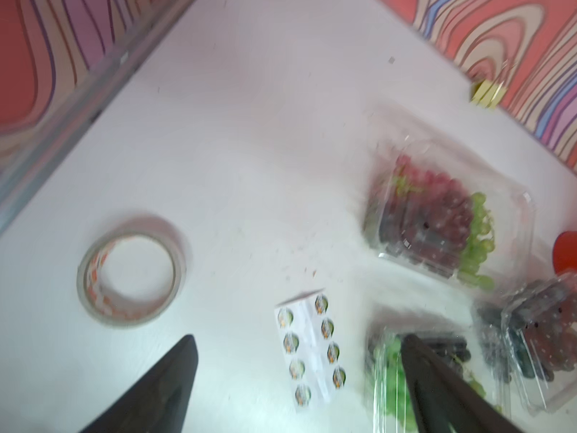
Should a centred tool travel towards or away from the left side of the frame to grab the translucent tape roll? Towards.
If the gripper closed right now aiming at the translucent tape roll, on which side of the gripper, from the camera's view, would the translucent tape roll be left behind, left or right? Left.
